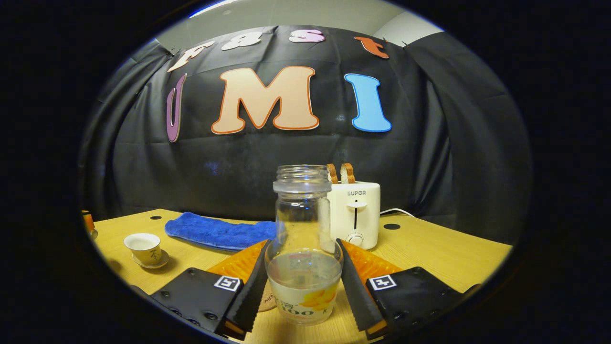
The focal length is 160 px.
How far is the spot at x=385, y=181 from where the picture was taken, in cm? Estimated at 52.6 cm.
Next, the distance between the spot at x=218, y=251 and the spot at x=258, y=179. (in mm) Around 300 mm, point to point.
